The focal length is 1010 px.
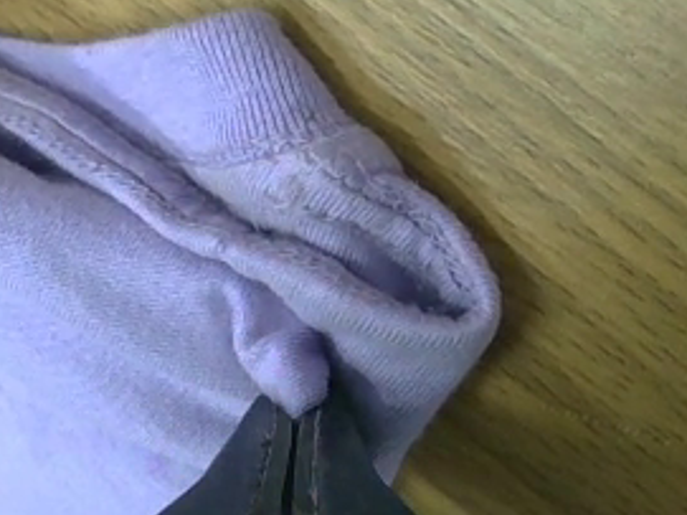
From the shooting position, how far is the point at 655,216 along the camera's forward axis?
110 mm

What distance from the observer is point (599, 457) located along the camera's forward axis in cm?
12.8

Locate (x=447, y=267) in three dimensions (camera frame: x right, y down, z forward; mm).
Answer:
(13, 1, 124)

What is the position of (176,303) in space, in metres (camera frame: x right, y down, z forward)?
(-0.024, 0.007, 0.144)

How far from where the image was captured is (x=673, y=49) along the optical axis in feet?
0.33

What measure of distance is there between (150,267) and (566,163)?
6.2 centimetres

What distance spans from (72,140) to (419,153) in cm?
5.3

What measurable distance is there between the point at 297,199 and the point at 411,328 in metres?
0.02

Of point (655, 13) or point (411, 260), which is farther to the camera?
point (411, 260)

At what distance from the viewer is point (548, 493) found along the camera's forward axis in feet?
0.45

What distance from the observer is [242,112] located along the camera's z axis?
5.08 inches

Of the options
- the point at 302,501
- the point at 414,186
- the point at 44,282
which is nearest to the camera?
the point at 302,501

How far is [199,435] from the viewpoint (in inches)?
6.09

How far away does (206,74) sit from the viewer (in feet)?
0.43

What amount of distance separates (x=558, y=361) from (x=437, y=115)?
0.113ft

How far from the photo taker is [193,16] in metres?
0.13

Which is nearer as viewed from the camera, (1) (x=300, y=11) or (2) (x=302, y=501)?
(2) (x=302, y=501)

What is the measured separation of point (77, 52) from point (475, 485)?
8.4cm

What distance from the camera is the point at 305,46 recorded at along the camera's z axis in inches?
4.96

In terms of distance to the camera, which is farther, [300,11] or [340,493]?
[300,11]

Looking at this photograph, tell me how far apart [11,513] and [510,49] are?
0.445 ft

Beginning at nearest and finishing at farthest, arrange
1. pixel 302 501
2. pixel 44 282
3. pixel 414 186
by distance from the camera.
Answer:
pixel 302 501, pixel 414 186, pixel 44 282

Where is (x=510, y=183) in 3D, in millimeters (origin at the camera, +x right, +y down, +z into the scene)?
(20, -9, 118)
